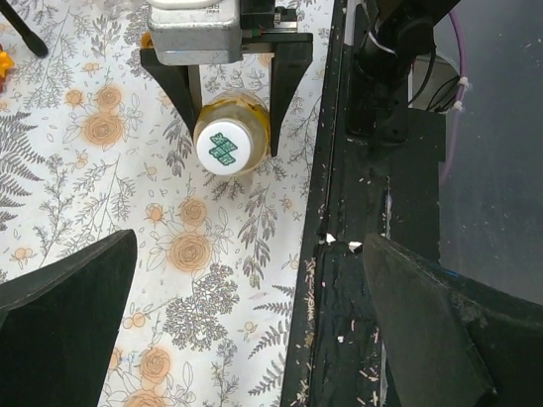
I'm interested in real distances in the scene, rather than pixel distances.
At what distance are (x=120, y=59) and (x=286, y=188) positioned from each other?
255 millimetres

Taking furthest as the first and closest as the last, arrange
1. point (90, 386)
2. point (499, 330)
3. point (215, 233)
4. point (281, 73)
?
1. point (215, 233)
2. point (281, 73)
3. point (90, 386)
4. point (499, 330)

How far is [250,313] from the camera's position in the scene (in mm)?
366

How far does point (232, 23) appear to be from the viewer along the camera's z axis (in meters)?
0.17

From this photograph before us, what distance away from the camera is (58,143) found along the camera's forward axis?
1.340 feet

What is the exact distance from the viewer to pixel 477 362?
0.255ft

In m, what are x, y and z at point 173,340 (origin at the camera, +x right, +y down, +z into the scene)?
(-0.089, 0.124, 0.352)

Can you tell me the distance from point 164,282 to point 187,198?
0.289 ft

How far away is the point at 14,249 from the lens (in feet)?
1.20

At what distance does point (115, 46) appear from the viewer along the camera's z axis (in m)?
0.46

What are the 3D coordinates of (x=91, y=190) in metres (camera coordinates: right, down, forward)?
(-0.186, -0.013, 0.393)

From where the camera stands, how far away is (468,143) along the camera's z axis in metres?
0.46

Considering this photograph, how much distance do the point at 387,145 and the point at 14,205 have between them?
1.325 feet

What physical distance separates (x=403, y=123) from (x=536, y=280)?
212 millimetres

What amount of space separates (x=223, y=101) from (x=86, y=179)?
212 millimetres

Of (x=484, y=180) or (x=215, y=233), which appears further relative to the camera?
(x=484, y=180)

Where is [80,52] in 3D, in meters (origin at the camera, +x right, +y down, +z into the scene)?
(-0.230, -0.182, 0.451)

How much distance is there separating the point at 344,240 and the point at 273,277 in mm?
84

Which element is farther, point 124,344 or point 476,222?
point 476,222

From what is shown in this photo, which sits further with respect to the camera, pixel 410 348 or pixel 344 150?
pixel 344 150

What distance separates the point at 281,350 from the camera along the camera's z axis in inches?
14.10

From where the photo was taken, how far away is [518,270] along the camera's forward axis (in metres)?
0.41

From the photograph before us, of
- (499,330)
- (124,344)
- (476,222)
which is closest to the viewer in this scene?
(499,330)
